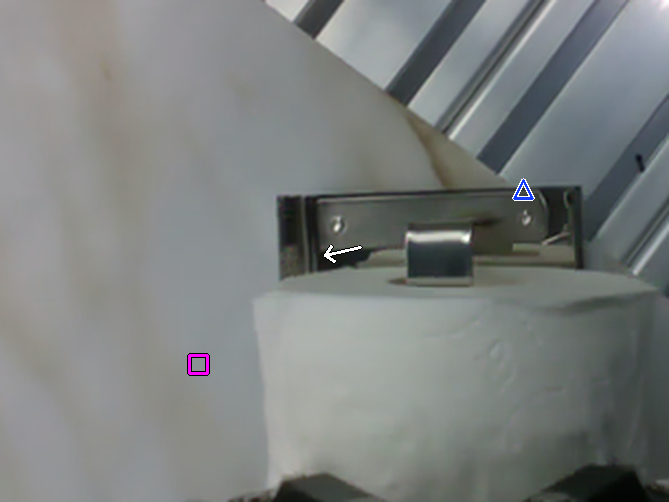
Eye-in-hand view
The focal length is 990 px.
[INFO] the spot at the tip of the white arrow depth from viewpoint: 0.34m
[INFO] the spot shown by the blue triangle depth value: 0.33m
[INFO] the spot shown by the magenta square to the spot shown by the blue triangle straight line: 0.13m
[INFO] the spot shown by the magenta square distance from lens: 0.36m
